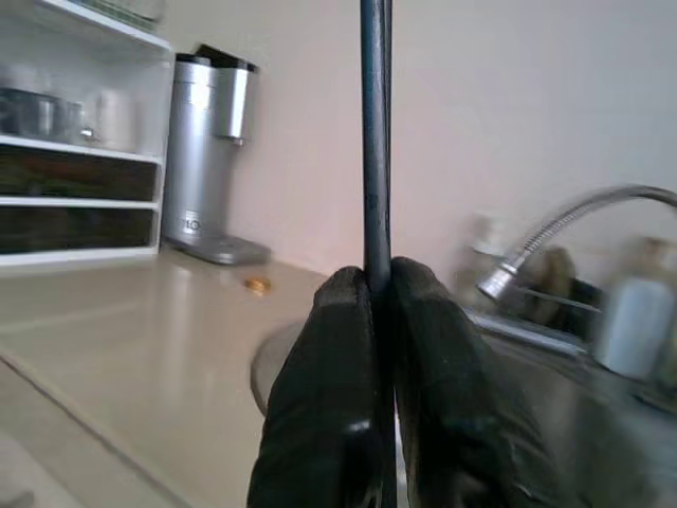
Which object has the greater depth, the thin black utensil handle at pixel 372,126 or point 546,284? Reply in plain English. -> It's point 546,284.
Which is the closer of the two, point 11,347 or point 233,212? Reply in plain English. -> Point 11,347 is closer to the camera.
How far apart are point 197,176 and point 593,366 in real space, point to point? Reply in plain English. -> Estimated: 73.6 centimeters.
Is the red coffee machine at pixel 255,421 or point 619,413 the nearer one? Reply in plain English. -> There isn't a red coffee machine in this view.
